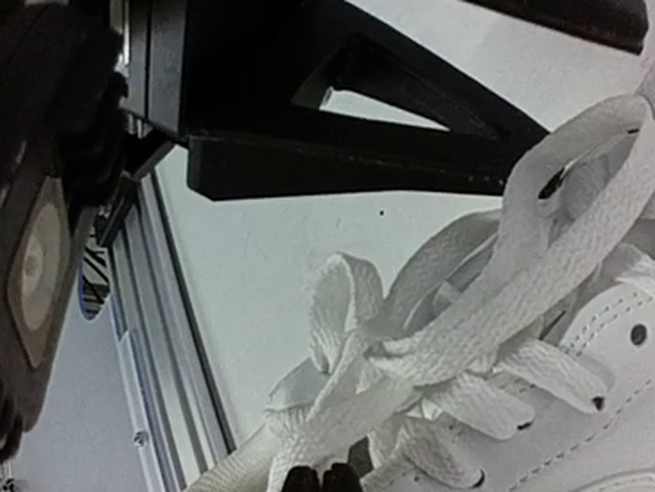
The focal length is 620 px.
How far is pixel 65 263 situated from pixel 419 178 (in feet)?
0.227

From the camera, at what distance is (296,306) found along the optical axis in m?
0.312

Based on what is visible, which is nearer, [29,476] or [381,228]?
[381,228]

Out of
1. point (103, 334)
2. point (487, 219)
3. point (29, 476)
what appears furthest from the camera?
point (29, 476)

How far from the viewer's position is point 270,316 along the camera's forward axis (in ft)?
1.084

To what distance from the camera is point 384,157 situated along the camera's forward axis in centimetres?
12.0

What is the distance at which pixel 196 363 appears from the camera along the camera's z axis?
375mm

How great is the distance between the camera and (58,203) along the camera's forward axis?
0.078 m

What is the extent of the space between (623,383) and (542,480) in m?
0.023

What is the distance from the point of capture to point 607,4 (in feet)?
0.311

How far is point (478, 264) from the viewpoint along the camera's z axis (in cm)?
12.9

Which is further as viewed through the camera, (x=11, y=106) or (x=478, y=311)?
(x=478, y=311)

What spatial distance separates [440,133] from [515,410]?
2.26 inches

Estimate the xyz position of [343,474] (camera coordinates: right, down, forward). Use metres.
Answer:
(0.002, 0.035, 0.091)

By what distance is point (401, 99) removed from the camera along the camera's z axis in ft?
0.479

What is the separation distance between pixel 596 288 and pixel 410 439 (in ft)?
0.140

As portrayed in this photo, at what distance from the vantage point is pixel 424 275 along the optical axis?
0.134 m

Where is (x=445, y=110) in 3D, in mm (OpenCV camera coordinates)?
(27, -31, 138)

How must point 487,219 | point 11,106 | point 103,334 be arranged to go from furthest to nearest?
1. point 103,334
2. point 487,219
3. point 11,106

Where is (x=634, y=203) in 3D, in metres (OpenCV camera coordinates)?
(0.054, -0.006, 0.100)

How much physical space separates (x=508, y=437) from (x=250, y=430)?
9.79 inches

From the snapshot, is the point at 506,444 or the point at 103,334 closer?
the point at 506,444

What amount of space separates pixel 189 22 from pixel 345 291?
6.6 centimetres
